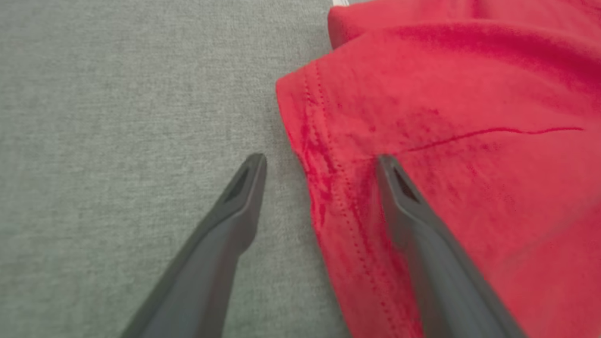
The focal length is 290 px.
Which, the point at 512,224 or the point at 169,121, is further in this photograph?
the point at 169,121

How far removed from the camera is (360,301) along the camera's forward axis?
0.318ft

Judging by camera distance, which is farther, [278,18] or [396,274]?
[278,18]

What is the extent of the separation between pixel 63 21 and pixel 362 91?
0.532 feet

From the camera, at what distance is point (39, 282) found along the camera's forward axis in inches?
3.91

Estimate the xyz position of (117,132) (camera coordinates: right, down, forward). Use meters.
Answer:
(-0.074, -0.015, 0.123)

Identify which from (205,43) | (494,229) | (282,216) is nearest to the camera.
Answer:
(494,229)

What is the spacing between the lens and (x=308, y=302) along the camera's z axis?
10.1 cm

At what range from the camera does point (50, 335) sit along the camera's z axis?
3.70 inches

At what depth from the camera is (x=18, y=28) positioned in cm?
14.8

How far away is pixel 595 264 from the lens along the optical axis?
11.0 cm

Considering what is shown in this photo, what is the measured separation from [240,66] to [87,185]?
80mm

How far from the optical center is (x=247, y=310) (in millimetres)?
99

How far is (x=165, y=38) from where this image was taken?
0.491 feet

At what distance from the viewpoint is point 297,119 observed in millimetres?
111

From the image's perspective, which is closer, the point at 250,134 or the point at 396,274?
the point at 396,274

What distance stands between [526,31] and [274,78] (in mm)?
118

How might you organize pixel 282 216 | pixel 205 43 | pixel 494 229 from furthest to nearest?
1. pixel 205 43
2. pixel 282 216
3. pixel 494 229

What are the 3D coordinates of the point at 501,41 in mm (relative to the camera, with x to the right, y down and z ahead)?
(90, -57, 116)

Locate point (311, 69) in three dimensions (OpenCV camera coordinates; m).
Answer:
(0.004, -0.040, 0.112)

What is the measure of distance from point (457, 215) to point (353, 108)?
0.053 m

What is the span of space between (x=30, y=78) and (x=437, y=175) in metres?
0.178

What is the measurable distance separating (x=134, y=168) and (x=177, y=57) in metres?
0.061
